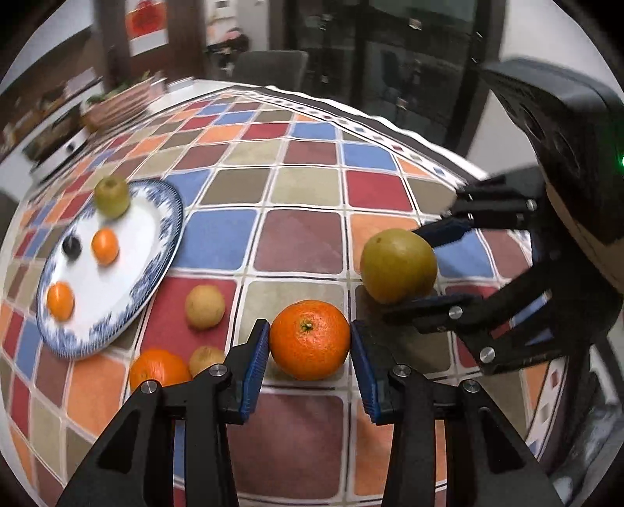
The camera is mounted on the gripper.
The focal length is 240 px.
Query: In terms of depth, which comes first from the camera: the spot at 276,255 or the spot at 238,119?
Result: The spot at 276,255, it seems.
Query: What's the distance to the spot at 379,316 from the camera position?
Result: I'd estimate 15.4 centimetres.
Query: I need to know if the spot at 355,468 is closer than 6 centimetres to the camera.
Result: no
